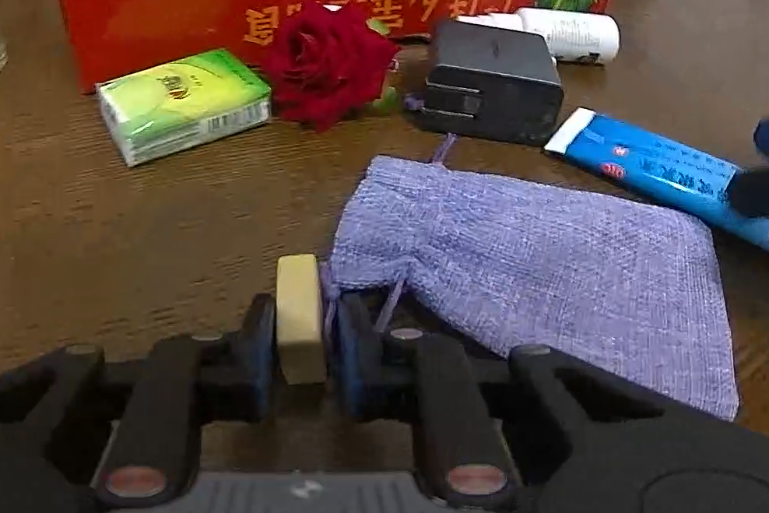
1. Please state whether the green tissue pack is down or up from the purple woven pouch in the image frame.
up
2. Judging by the photo, is the orange cardboard box at 188,12 more to the left or more to the right than the purple woven pouch?
left
3. When the purple woven pouch is moved to the green tissue pack, does it go right or left in the photo?
left
4. The orange cardboard box at 188,12 is staying where it is; to get the purple woven pouch there, must it go farther from the camera or closer to it?
farther
5. The orange cardboard box at 188,12 doesn't move. Which direction in the frame, up or down, does the purple woven pouch have to travel to reach it?
up
